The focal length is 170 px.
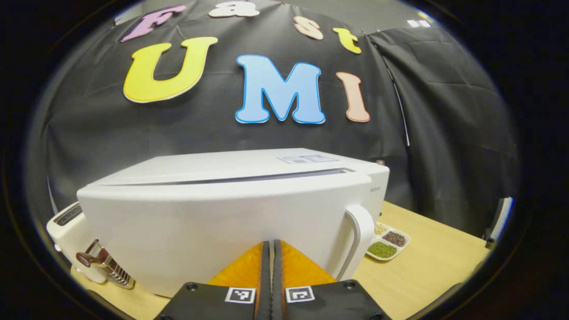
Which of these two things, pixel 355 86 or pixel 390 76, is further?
pixel 390 76

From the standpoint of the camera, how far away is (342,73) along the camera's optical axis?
707 millimetres

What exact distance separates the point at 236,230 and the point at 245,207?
0.084 feet

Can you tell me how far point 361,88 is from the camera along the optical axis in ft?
2.50

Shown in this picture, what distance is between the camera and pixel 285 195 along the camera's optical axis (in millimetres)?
131

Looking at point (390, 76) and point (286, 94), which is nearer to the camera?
point (286, 94)

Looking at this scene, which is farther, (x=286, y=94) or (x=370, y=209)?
(x=286, y=94)

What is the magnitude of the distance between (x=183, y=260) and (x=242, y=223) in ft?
0.28

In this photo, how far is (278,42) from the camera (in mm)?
542

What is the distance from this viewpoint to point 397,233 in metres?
0.37

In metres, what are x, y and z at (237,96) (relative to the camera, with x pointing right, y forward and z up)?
(-0.153, 0.498, 0.245)

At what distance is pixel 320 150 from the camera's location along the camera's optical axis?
0.65 metres

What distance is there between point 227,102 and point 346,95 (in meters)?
0.56

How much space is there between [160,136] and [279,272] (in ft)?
1.68

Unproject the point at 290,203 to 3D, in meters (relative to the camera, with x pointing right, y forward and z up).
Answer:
(0.006, 0.134, -0.041)

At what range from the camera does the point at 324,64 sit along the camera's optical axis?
65.8 cm

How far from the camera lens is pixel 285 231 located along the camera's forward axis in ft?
0.45

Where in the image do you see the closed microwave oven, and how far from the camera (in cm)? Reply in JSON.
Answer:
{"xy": [228, 216], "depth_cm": 11.9}
